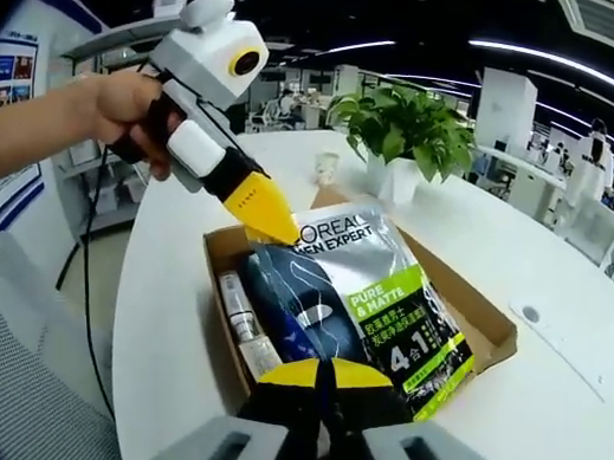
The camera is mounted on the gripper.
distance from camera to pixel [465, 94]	448 centimeters
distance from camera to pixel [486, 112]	381 centimeters
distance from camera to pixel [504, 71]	309 centimeters
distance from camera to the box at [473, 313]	27 centimeters
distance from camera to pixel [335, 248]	16 centimeters
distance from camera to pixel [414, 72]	498 centimeters
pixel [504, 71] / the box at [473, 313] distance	578 centimeters
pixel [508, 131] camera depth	350 centimeters
